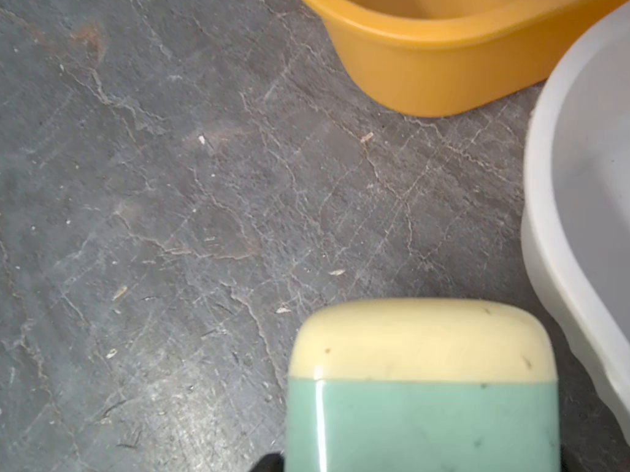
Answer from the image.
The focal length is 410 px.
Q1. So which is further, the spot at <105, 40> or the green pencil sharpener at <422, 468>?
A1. the spot at <105, 40>

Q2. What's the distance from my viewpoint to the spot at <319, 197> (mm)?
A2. ~175mm

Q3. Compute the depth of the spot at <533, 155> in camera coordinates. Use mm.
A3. ~91mm

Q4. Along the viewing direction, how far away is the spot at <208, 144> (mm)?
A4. ~194mm

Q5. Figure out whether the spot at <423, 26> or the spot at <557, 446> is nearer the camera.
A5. the spot at <557, 446>

